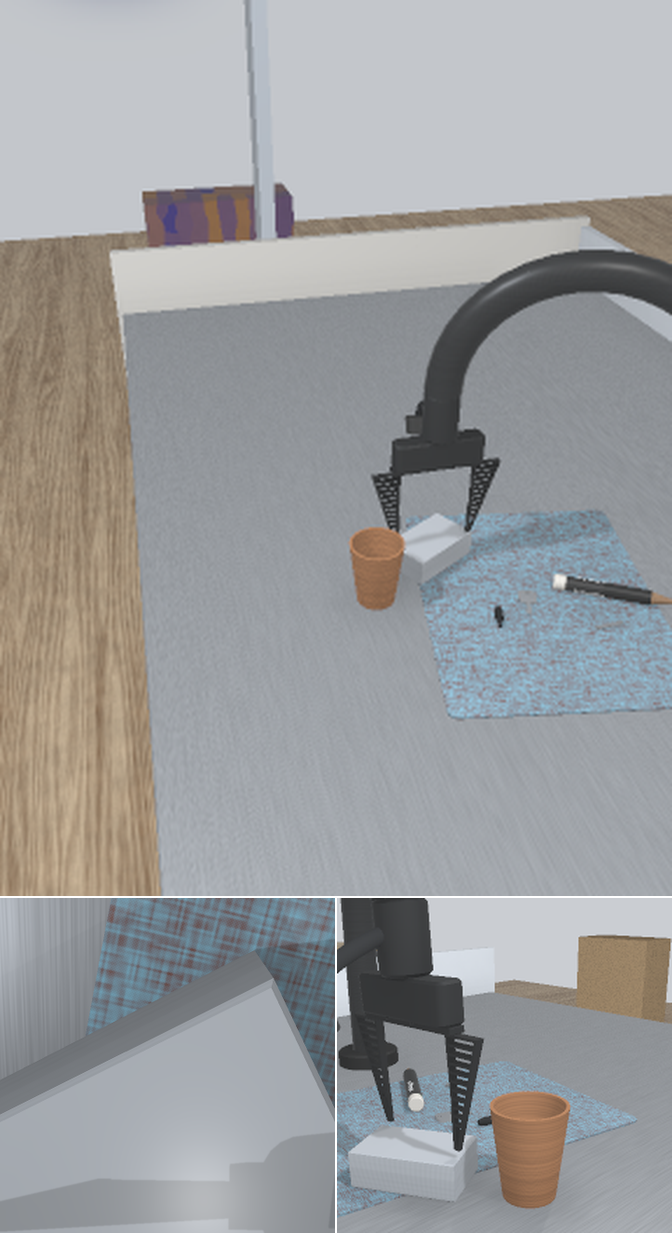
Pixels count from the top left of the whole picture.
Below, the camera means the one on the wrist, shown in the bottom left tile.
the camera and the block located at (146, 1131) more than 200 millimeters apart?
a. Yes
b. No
b
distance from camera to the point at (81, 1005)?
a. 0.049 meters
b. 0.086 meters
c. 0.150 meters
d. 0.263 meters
c
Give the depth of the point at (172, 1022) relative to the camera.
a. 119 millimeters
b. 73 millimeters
a
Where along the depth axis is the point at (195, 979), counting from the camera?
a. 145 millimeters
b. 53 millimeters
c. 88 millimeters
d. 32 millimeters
a
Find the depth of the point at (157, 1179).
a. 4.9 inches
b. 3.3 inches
a
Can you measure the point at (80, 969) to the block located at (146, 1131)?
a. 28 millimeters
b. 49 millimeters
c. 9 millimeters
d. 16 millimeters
b
